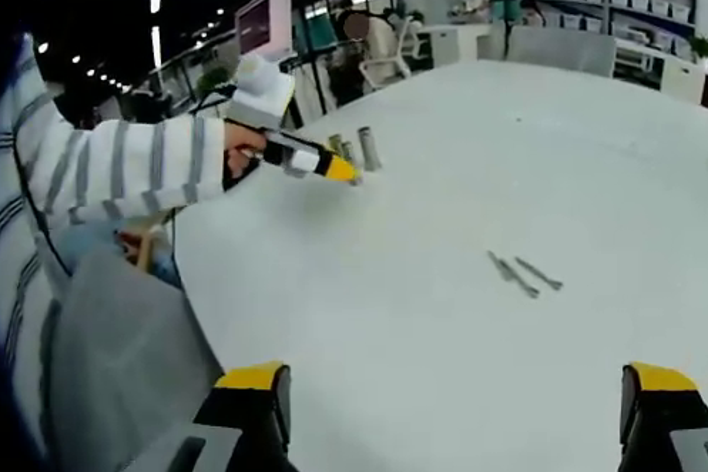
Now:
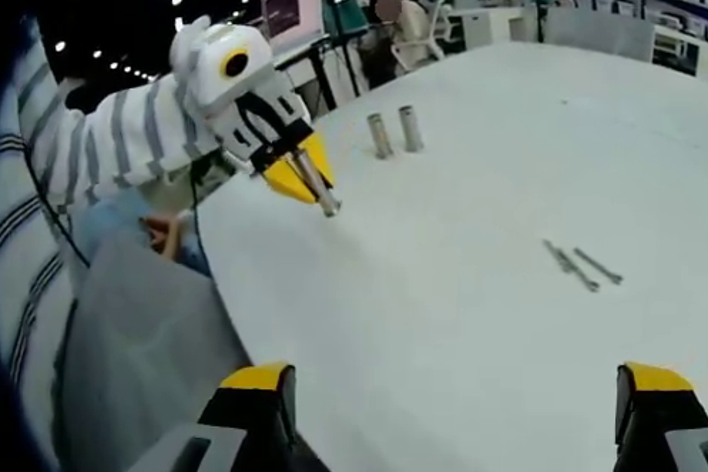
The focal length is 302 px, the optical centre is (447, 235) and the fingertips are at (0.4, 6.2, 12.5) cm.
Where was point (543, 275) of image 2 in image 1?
[486, 283]
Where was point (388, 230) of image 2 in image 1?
[346, 246]
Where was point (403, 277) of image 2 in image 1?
[359, 289]
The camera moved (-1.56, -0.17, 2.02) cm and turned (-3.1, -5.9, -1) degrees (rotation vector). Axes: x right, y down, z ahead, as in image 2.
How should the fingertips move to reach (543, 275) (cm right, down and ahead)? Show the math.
In image 1: (486, 283)
Lens distortion: too large to triangulate
Depth by eye ≈ 23.6 cm
Right of the camera ≈ 7.9 cm
Down from the camera ≈ 3.3 cm
From the fingertips = (right, down, depth) - fingertips = (7.9, 3.3, 23.6) - (0.4, 6.2, 12.5) = (7.5, -2.9, 11.1) cm
Between the fingers? no
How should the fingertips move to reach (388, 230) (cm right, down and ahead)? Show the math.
In image 1: (346, 246)
Lens distortion: small
Corrected for the turn = (346, 246) rotated by (3.1, 5.9, 1) degrees = (380, 228)
Shift in x = 380 - 388 = -8 px, too small to triangulate
Depth by eye ≈ 30.5 cm
Right of the camera = (x - centre x) * depth / focal length = (388 - 447) * 30.5 / 302 = -6.0 cm
Down from the camera = (y - centre y) * depth / focal length = (230 - 235) * 30.5 / 302 = -0.5 cm
From the fingertips = (right, down, depth) - fingertips = (-6.0, -0.5, 30.5) - (0.4, 6.2, 12.5) = (-6.4, -6.7, 18.0) cm
Between the fingers? no
